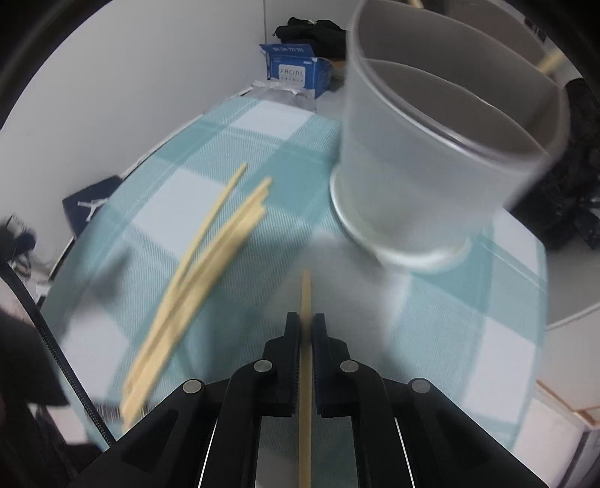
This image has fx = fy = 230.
Operator: Is the spot at pixel (x=235, y=116) less than 150 millimetres away from where the picture was taken? (Y/N)
Robot: N.
Operator: Please compute the straight-line distance between the spot at pixel (x=302, y=87) and the spot at pixel (x=488, y=312). Use mm. Digits only.
Robot: 1265
Operator: For this image, determine the depth of the spot at pixel (x=426, y=367). Use mm. Digits only.
Robot: 115
Operator: I wonder if the spot at pixel (x=216, y=177) is further away from the camera than the spot at pixel (x=443, y=214). (Y/N)
Robot: Y.
Operator: Estimate depth: the spot at pixel (x=474, y=184). Use mm. Digits only.
Robot: 62
Operator: The spot at pixel (x=488, y=312) closer than the spot at pixel (x=302, y=87)? (Y/N)
Robot: Y.
Operator: Tell me the distance between the spot at pixel (x=235, y=116) and the spot at pixel (x=216, y=177). Use mm. Digits only.
Robot: 102
